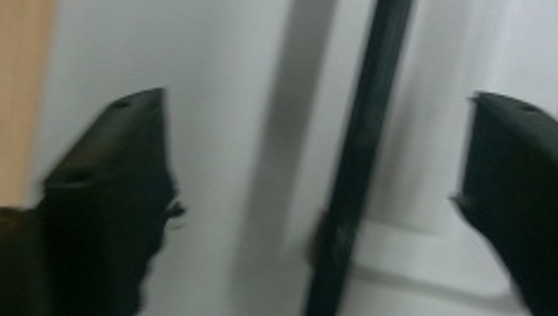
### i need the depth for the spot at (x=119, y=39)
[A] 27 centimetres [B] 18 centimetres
[A]

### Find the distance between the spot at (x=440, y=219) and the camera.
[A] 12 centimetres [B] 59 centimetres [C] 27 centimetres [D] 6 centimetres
[C]

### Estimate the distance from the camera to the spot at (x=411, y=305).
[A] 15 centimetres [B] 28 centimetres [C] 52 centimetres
[B]

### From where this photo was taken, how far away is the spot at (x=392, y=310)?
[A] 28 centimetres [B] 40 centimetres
[A]

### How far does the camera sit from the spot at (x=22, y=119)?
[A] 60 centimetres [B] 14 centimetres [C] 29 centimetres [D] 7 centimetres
[C]

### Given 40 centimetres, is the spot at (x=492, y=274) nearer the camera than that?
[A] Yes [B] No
[A]

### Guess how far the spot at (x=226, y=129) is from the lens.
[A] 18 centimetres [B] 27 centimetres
[B]

